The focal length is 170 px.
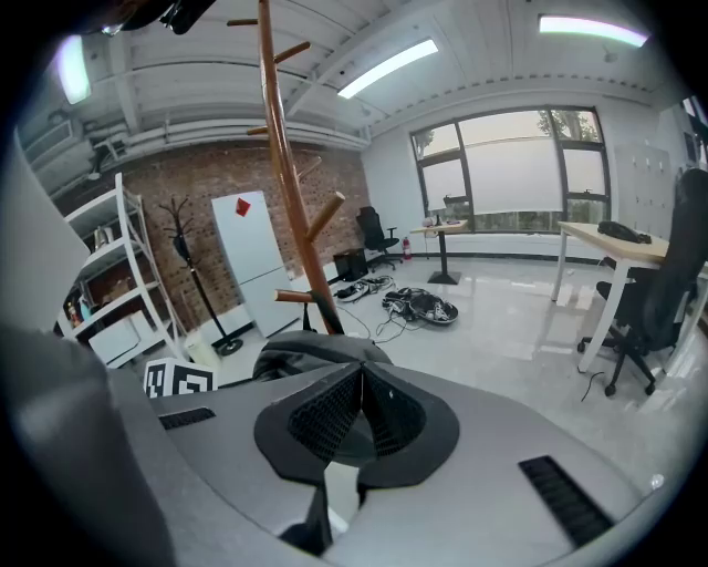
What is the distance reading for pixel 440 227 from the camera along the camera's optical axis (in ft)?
5.528

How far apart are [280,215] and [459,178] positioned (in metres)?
3.023

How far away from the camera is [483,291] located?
1.572 meters

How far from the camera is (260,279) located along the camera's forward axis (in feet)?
4.864

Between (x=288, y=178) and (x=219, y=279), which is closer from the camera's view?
(x=288, y=178)

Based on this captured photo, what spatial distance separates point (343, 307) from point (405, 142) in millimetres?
3161

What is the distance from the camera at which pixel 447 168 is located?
2498mm

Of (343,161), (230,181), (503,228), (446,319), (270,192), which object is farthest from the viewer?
(343,161)

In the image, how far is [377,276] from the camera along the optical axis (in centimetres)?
270.9

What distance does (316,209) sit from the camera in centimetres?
253.8

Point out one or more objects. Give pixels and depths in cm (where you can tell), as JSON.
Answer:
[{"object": "pole", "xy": [285, 165], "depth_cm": 21.6}, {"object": "backpack", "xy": [300, 353]}]

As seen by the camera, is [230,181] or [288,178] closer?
[288,178]

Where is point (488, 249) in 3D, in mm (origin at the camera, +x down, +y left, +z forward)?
(-589, -2123, 2467)

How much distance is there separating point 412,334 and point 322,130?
2.953m

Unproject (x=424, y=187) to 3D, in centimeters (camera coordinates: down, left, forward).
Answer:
(-184.3, -114.1, 285.2)

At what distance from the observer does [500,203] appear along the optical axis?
7.186 feet

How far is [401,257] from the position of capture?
11.164 ft

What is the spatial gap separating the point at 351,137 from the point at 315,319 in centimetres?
298.6
